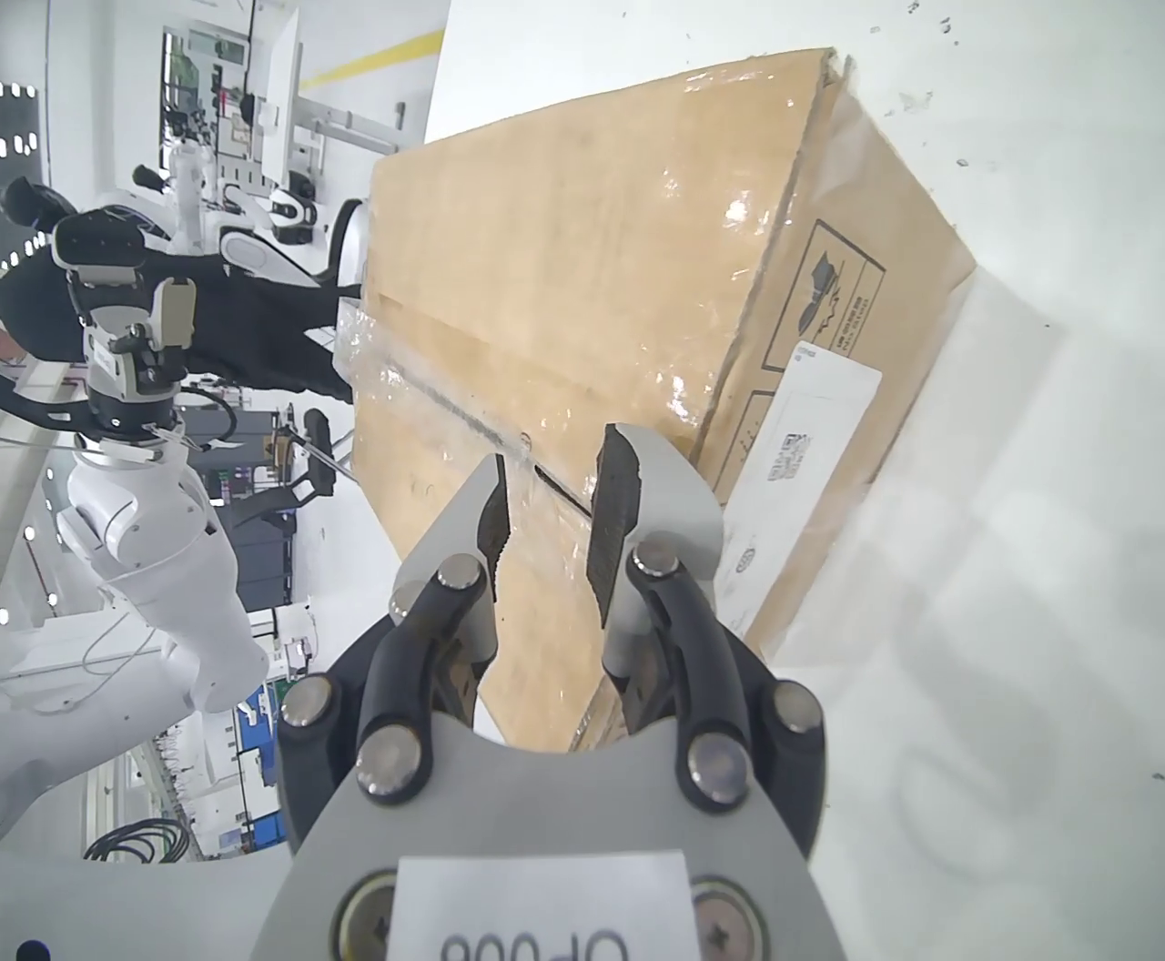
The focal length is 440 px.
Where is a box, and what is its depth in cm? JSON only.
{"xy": [637, 255], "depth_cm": 12.5}
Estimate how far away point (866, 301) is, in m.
0.125
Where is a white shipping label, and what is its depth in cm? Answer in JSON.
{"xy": [823, 399], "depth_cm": 13.6}
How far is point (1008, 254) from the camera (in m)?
0.158
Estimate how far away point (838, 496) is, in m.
0.187
